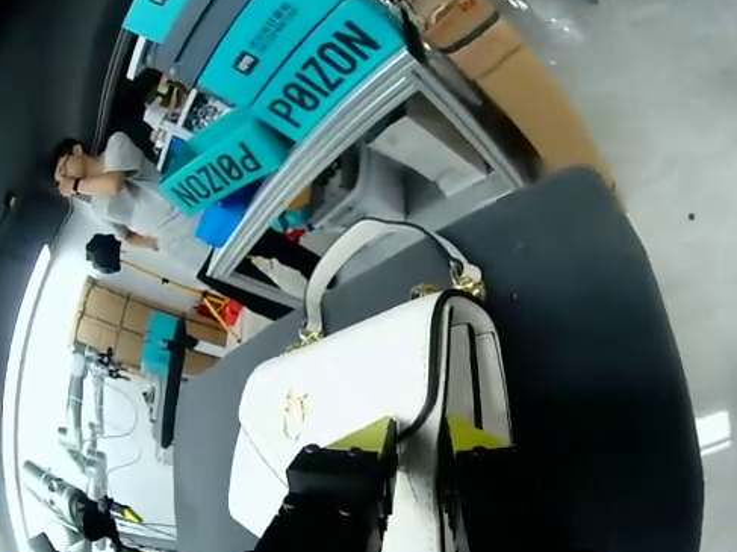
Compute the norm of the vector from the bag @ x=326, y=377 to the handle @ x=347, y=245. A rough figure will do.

14 cm

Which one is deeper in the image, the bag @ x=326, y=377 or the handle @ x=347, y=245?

the handle

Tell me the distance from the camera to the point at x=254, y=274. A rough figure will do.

138 cm

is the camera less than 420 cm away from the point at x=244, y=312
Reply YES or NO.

YES

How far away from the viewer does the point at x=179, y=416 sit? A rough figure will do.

82 cm

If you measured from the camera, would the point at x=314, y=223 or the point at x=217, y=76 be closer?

the point at x=217, y=76

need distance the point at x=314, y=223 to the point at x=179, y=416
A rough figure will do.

88 cm

